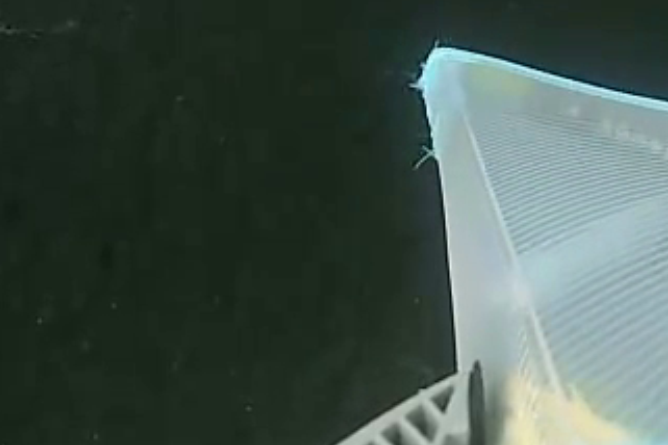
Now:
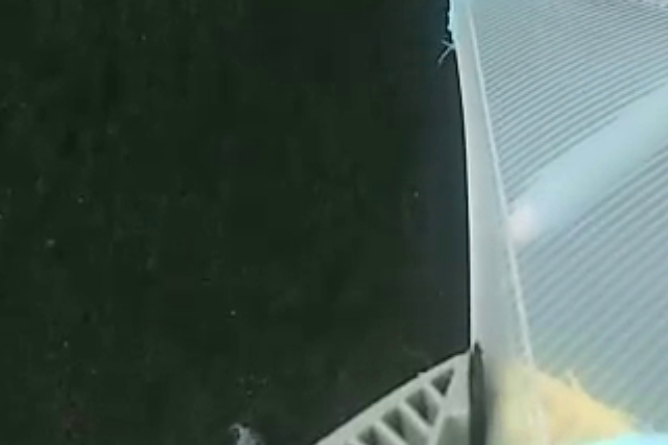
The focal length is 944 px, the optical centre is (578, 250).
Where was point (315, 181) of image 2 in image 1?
[325, 292]
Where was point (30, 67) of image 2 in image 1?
[73, 189]
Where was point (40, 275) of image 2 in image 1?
[74, 376]
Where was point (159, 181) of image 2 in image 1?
[185, 292]
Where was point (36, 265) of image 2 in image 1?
[71, 366]
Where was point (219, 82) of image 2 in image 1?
[242, 203]
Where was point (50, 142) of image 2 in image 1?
[89, 256]
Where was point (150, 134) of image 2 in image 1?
[179, 249]
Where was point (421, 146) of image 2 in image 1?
[420, 261]
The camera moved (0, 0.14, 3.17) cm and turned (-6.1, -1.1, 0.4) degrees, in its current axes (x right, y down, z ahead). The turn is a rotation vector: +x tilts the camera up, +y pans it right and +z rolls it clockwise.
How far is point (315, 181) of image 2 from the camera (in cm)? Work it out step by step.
Match in image 1: (325, 292)
Lens distortion: small
Without the rotation = (325, 292) rotated by (6.1, 1.1, -0.4) degrees = (344, 193)
Shift in x = 344 - 315 = 29 px
Pixels from centre = 344 - 578 = -234 px
Depth = (focal length * move right - pixels from centre * move ahead) / shift = (944 * 0 - (-234) * 3.17) / 29 = (0 - (-741.78)) / 29 = 741.78 / 29 = 25.6 cm
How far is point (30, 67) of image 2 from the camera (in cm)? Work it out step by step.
Match in image 1: (73, 189)
Lens distortion: small
Without the rotation = (73, 189) rotated by (6.1, 1.1, -0.4) degrees = (89, 92)
Shift in x = 89 - 30 = 59 px
Pixels from centre = 89 - 578 = -489 px
Depth = (focal length * move right - pixels from centre * move ahead) / shift = (944 * 0 - (-489) * 3.17) / 59 = (0 - (-1550.13)) / 59 = 1550.13 / 59 = 26.3 cm
